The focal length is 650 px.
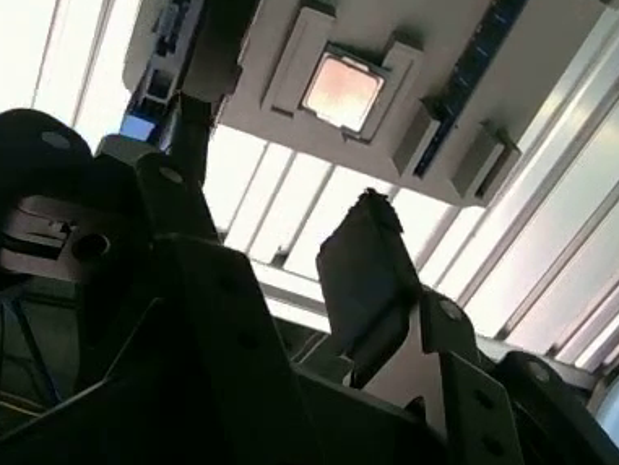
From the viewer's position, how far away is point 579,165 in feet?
1.237

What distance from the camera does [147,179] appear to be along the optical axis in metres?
0.105

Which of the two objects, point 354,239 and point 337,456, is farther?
point 354,239

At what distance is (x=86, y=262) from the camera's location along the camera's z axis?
3.85 inches

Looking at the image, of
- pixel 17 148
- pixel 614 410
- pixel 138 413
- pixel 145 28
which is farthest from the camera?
pixel 614 410

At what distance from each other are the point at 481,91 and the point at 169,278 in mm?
284

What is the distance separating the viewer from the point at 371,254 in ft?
0.449

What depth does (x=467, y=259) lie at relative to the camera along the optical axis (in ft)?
1.339

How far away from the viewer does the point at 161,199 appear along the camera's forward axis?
0.336 ft

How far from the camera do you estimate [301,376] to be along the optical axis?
0.298 feet

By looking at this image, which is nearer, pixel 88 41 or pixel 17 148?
pixel 17 148

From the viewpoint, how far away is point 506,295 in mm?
425

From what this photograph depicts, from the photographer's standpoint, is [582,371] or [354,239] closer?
[354,239]

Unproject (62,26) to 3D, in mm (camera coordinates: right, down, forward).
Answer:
(-125, -104, 312)

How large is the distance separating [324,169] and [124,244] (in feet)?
0.893

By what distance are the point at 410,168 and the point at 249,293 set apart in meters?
0.257

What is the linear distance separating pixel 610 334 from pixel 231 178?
0.272 metres

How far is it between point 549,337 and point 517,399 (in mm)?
355

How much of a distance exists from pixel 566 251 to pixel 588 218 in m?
0.024

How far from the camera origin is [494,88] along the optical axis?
0.338 meters

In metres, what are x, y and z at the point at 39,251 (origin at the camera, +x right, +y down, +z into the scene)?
(-0.042, 0.003, 0.096)

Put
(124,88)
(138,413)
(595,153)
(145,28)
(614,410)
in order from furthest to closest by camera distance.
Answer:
(614,410) > (595,153) > (124,88) > (145,28) > (138,413)

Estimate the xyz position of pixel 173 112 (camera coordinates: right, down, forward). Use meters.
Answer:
(-0.035, -0.030, 0.161)
